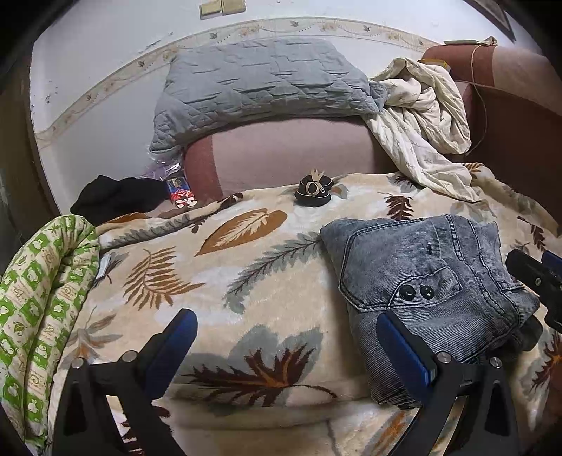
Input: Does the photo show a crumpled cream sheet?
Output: Yes.
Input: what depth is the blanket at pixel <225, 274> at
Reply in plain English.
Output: Looking through the camera, the blanket at pixel <225, 274> is about 29.2 cm away.
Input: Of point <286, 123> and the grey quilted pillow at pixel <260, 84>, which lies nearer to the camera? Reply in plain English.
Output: Out of point <286, 123> and the grey quilted pillow at pixel <260, 84>, closest to the camera is the grey quilted pillow at pixel <260, 84>.
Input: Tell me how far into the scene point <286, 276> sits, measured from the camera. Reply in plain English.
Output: The camera sees point <286, 276> at a depth of 27.6 cm.
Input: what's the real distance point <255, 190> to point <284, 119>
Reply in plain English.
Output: Taking depth into account, point <255, 190> and point <284, 119> are 21.1 cm apart.
